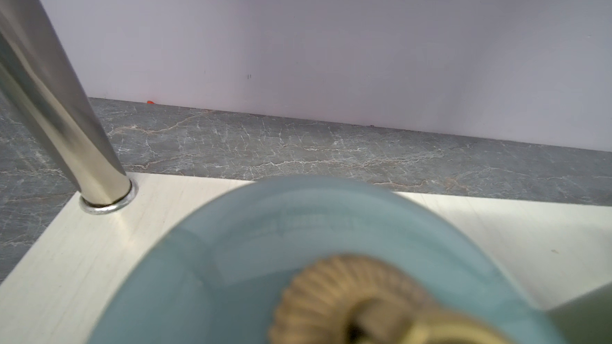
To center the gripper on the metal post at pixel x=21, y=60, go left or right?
Pretty sure it's left.
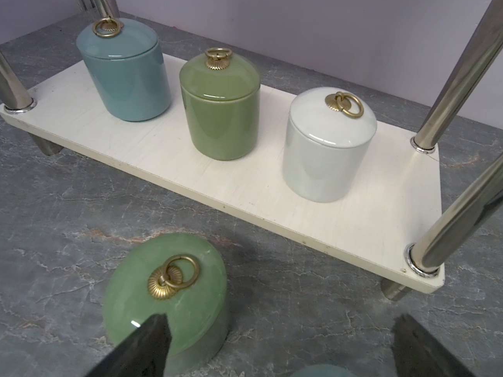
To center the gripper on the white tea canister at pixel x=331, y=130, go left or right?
Pretty sure it's right.
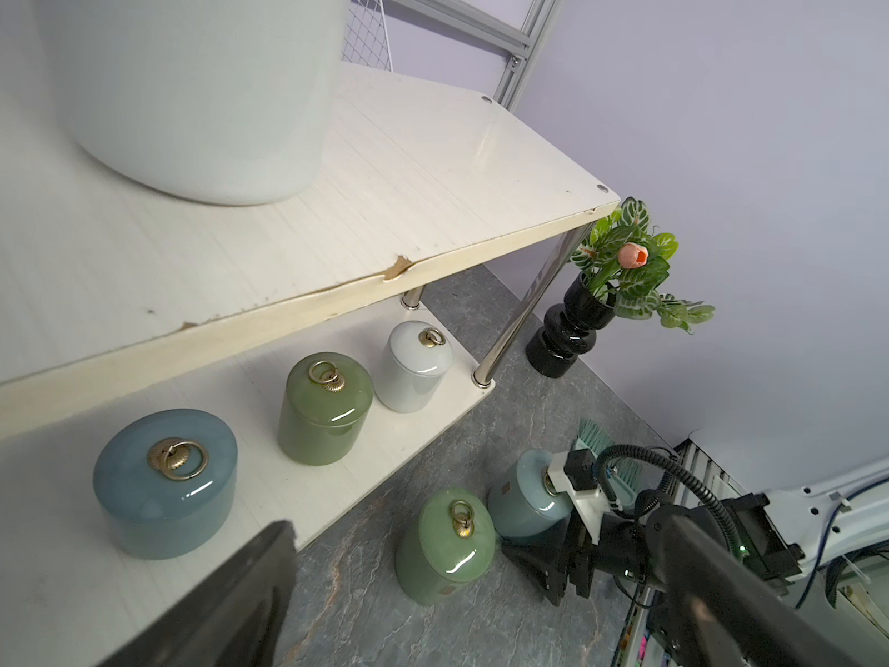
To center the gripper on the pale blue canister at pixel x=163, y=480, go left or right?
Pretty sure it's left.
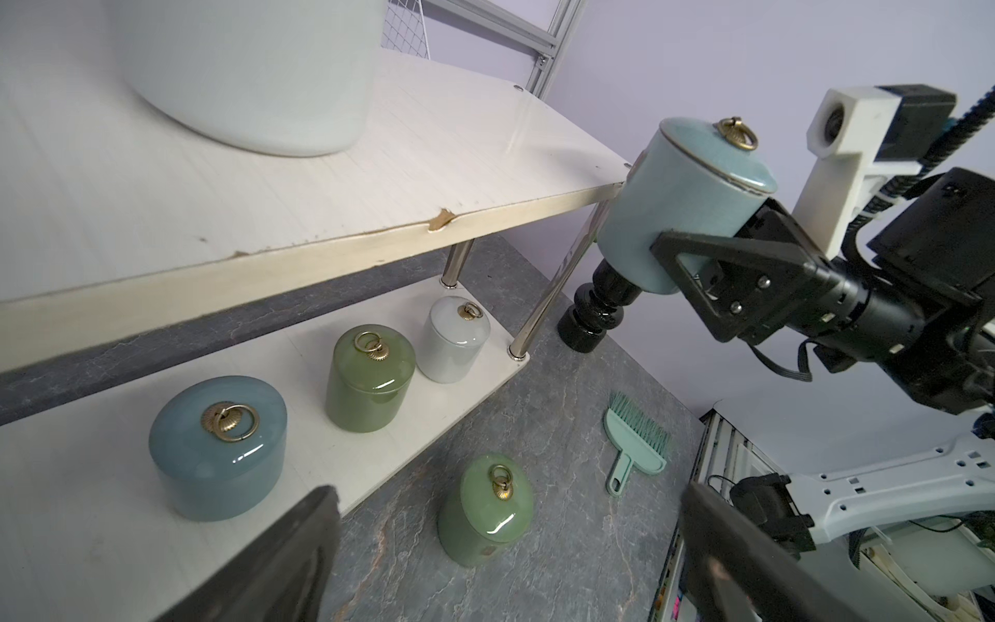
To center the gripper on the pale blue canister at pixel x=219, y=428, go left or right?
Pretty sure it's left.
